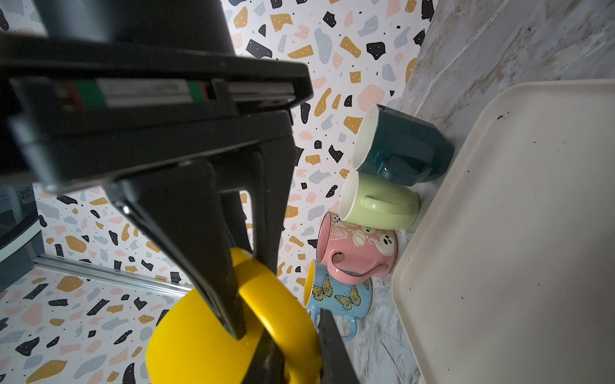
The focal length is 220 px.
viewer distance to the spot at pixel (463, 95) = 284 mm.
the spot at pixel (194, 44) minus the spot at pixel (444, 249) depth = -185 mm.
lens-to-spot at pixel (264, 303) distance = 77 mm.
